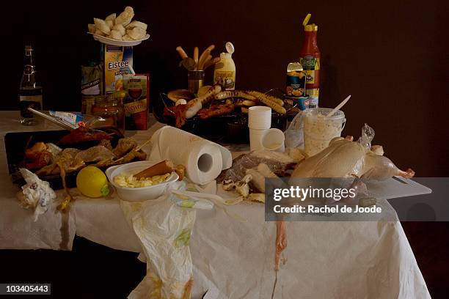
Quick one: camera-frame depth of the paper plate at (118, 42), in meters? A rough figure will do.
About 2.96 meters.
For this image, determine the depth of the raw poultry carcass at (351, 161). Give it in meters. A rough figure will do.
About 2.25 meters.
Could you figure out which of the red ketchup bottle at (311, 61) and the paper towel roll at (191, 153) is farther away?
The red ketchup bottle.
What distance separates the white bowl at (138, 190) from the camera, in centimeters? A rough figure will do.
About 224 centimeters.
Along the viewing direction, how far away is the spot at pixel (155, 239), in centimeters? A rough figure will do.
About 218 centimeters.
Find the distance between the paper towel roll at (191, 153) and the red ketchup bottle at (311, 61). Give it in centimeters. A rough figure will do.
About 79 centimeters.
